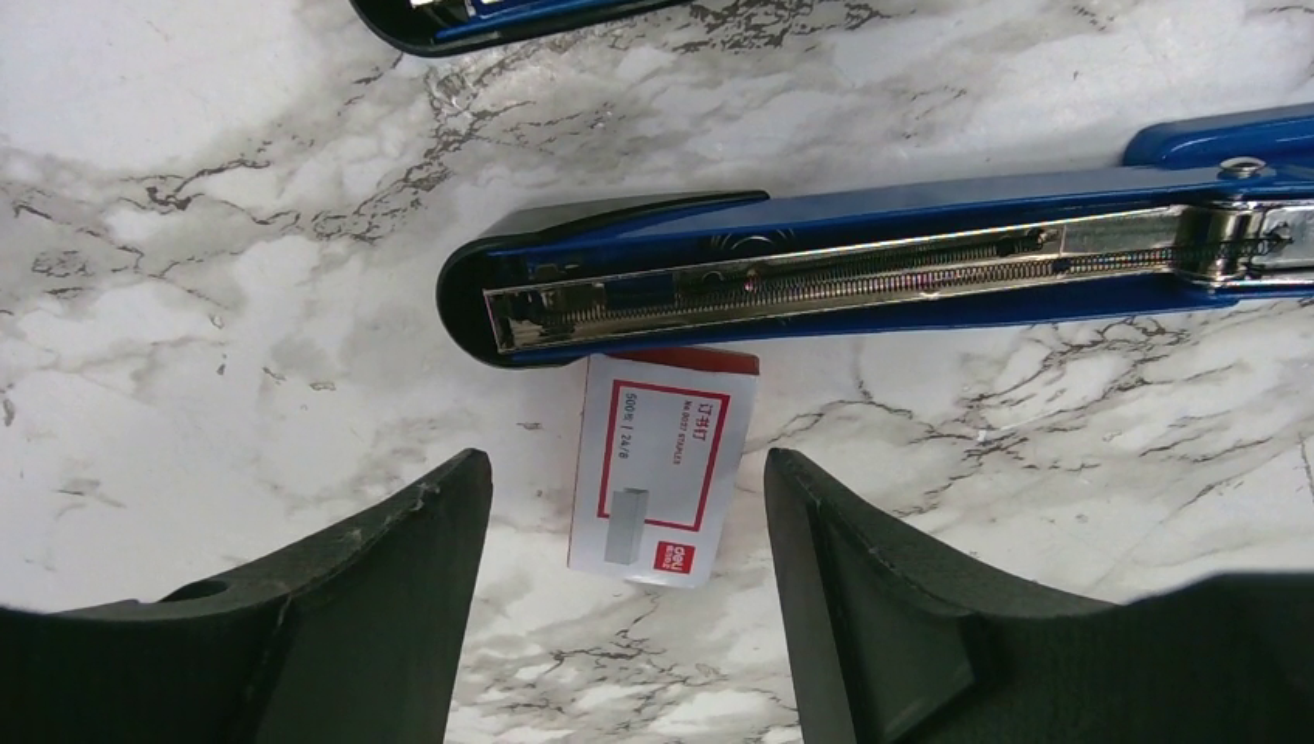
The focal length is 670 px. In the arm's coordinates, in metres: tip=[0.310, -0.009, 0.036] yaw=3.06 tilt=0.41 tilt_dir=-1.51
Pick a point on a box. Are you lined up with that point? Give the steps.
Box: pixel (668, 399)
Going straight down, the gripper lands at: (633, 450)
Offset right in the image ≈ 0.008 m
Offset up in the image ≈ 0.014 m
Image right, in the arm's axes = (cos(yaw), sin(yaw)) = (cos(3.06), sin(3.06)) = (-0.997, 0.082)
Image up, in the arm's axes = (-sin(yaw), cos(yaw)) = (-0.082, -0.997)
Move = offset right · image right + offset up · image up = 0.008 · (-0.997, 0.082) + 0.014 · (-0.082, -0.997) = (-0.009, -0.013) m
Target = tip + move = (0.310, -0.009) + (-0.009, -0.013) = (0.301, -0.022) m
Distance to move = √((-0.009)² + (-0.013)²) = 0.016 m
Lined up (within 0.02 m)? 0.016 < 0.02, so yes
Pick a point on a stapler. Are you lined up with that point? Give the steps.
Stapler: pixel (1170, 233)
Going straight down, the gripper lands at: (633, 450)
Offset right in the image ≈ 0.097 m
Offset up in the image ≈ 0.054 m
Image right, in the arm's axes = (cos(yaw), sin(yaw)) = (cos(3.06), sin(3.06)) = (-0.997, 0.082)
Image up, in the arm's axes = (-sin(yaw), cos(yaw)) = (-0.082, -0.997)
Move = offset right · image right + offset up · image up = 0.097 · (-0.997, 0.082) + 0.054 · (-0.082, -0.997) = (-0.101, -0.046) m
Target = tip + move = (0.310, -0.009) + (-0.101, -0.046) = (0.209, -0.055) m
Distance to move = √((-0.101)² + (-0.046)²) = 0.111 m
Lined up (within 0.02 m)? 0.111 ≥ 0.02, so no
